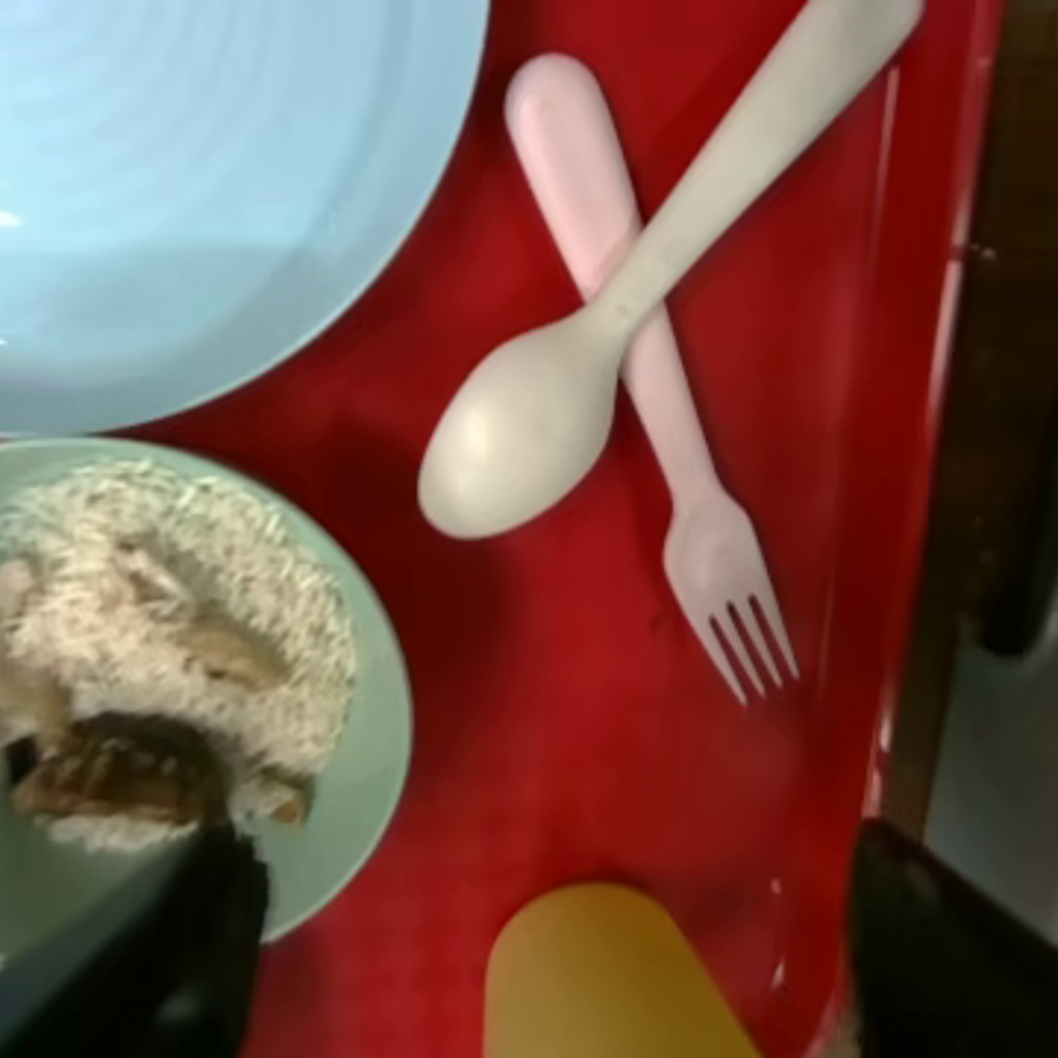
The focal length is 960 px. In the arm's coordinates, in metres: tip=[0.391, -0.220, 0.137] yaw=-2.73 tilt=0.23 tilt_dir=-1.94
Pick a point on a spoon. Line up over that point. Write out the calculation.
Spoon: at (524, 427)
Spot straight below the gripper: (461, 535)
Offset right in the picture ≈ 0.014 m
Offset up in the picture ≈ 0.024 m
Picture right, in the arm's axes = (cos(yaw), sin(yaw)) = (cos(-2.73), sin(-2.73)) = (-0.916, -0.400)
Picture up, in the arm's axes = (-sin(yaw), cos(yaw)) = (0.400, -0.916)
Move = offset right × picture right + offset up × picture up = 0.014 × (-0.916, -0.400) + 0.024 × (0.400, -0.916) = (-0.003, -0.028) m
New position = tip + move = (0.391, -0.220) + (-0.003, -0.028) = (0.388, -0.248) m
Distance to move = √((-0.003)² + (-0.028)²) = 0.028 m
Lined up before moving (within 0.02 m)? 0.028 ≥ 0.02, so no
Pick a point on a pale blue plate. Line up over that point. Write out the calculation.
Pale blue plate: at (1, 216)
Spot straight below the gripper: (461, 535)
Offset right in the picture ≈ -0.091 m
Offset up in the picture ≈ 0.065 m
Picture right, in the arm's axes = (cos(yaw), sin(yaw)) = (cos(-2.73), sin(-2.73)) = (-0.916, -0.400)
Picture up, in the arm's axes = (-sin(yaw), cos(yaw)) = (0.400, -0.916)
Move = offset right × picture right + offset up × picture up = -0.091 × (-0.916, -0.400) + 0.065 × (0.400, -0.916) = (0.109, -0.023) m
New position = tip + move = (0.391, -0.220) + (0.109, -0.023) = (0.500, -0.243) m
Distance to move = √(0.109² + (-0.023)²) = 0.111 m
Lined up before moving (within 0.02 m)? 0.111 ≥ 0.02, so no
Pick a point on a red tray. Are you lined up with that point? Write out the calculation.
Red tray: at (601, 774)
Spot straight below the gripper: (461, 535)
Offset right in the picture ≈ 0.039 m
Offset up in the picture ≈ -0.078 m
Picture right, in the arm's axes = (cos(yaw), sin(yaw)) = (cos(-2.73), sin(-2.73)) = (-0.916, -0.400)
Picture up, in the arm's axes = (-sin(yaw), cos(yaw)) = (0.400, -0.916)
Move = offset right × picture right + offset up × picture up = 0.039 × (-0.916, -0.400) + (-0.078) × (0.400, -0.916) = (-0.067, 0.056) m
New position = tip + move = (0.391, -0.220) + (-0.067, 0.056) = (0.324, -0.164) m
Distance to move = √((-0.067)² + 0.056²) = 0.087 m
Lined up (within 0.02 m)? 0.087 ≥ 0.02, so no
